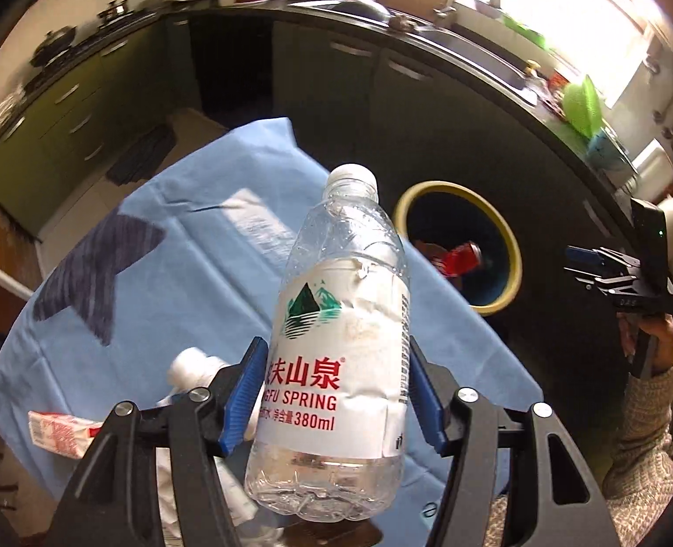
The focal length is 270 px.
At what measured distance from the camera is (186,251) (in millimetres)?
256

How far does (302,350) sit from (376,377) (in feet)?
0.082

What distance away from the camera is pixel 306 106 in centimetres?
82.9

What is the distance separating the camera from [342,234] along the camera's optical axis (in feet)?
0.349

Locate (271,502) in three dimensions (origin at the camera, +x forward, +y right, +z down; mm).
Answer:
(59, -20, 70)

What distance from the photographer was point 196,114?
4.344 ft

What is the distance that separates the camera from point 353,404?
7.3 centimetres

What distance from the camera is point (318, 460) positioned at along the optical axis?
0.209 feet

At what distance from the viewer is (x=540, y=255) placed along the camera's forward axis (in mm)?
650

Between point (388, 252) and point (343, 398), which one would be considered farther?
point (388, 252)

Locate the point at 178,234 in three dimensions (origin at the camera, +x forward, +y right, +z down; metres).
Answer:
(0.258, -0.173, -0.043)

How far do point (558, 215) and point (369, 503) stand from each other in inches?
30.31

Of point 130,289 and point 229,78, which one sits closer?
point 130,289

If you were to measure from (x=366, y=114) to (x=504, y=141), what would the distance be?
412mm

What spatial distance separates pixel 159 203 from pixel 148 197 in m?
0.019

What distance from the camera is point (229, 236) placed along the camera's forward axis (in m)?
0.271

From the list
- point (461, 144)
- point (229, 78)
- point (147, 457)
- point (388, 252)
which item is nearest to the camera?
point (147, 457)

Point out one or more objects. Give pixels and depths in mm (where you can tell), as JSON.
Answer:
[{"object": "blue tablecloth", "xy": [168, 296], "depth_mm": 236}, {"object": "clear plastic water bottle", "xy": [339, 340]}, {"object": "yellow-rimmed blue trash bin", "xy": [511, 269], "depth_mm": 380}]
